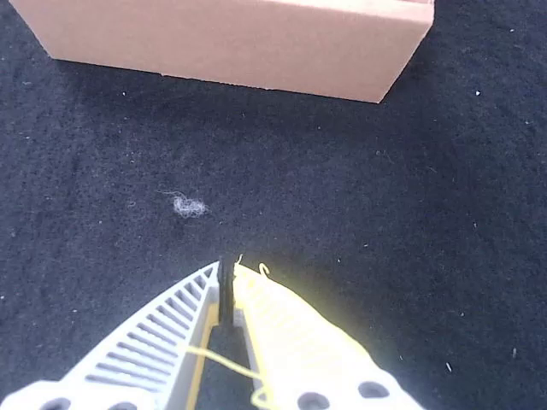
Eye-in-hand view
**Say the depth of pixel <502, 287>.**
In this image, the depth of pixel <502, 287> is roughly 17.4 cm.

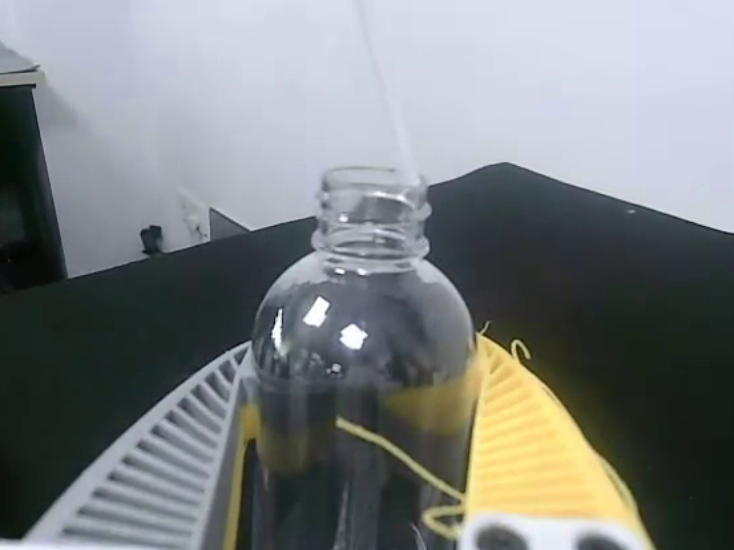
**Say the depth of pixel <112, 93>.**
In this image, the depth of pixel <112, 93> is roughly 153.1 cm.

